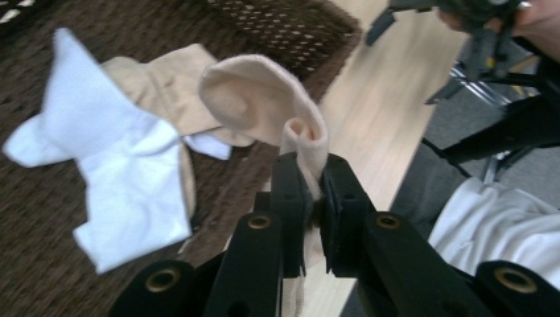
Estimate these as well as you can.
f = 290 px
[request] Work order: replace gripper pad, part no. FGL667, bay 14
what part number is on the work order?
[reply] FGL667
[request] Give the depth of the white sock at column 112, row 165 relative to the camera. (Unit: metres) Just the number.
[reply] 0.251
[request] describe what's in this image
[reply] A black gripper pinches a beige sock-like piece of fabric over a brown woven basket holding white and tan socks, with a light wood surface beside it.
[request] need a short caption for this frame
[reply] Gripper holding beige fabric by a woven basket
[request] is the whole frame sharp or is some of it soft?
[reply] Somewhat soft and grainy
